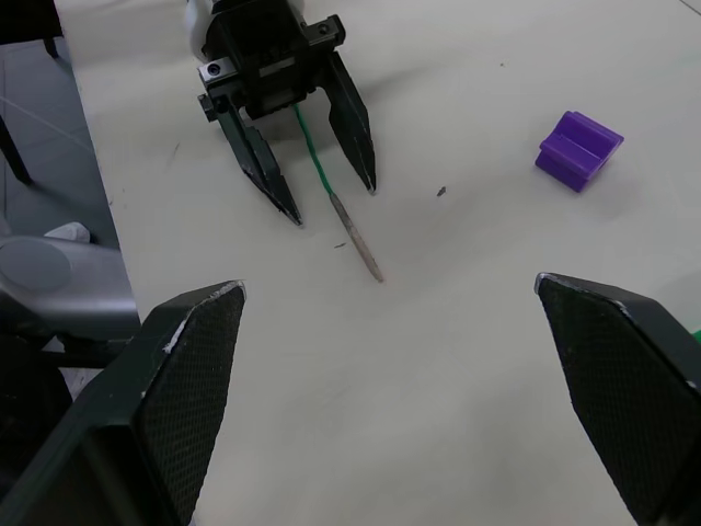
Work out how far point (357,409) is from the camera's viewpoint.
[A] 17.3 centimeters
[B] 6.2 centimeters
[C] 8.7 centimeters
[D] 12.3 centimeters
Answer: A
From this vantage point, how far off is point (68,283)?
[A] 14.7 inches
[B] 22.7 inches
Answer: A
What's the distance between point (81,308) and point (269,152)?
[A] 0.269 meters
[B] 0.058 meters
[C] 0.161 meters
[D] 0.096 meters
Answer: A
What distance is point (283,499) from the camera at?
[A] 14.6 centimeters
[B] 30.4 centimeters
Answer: A
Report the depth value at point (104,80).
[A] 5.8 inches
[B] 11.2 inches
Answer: B
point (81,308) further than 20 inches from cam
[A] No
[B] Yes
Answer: A
